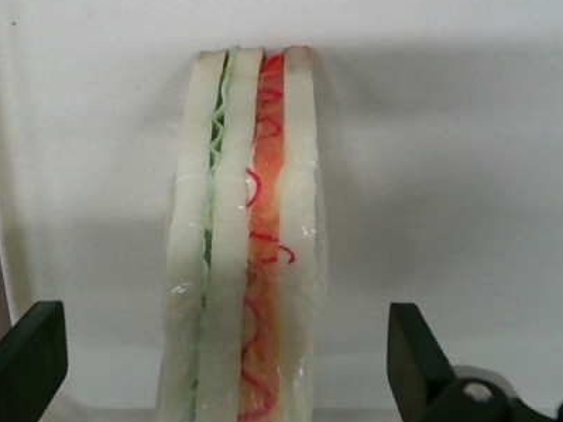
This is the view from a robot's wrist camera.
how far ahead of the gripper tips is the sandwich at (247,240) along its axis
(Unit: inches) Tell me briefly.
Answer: The approach depth from the fingertips to the sandwich at (247,240) is about 0.4 in.
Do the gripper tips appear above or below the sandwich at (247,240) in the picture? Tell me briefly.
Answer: In the picture, the gripper tips are below the sandwich at (247,240).
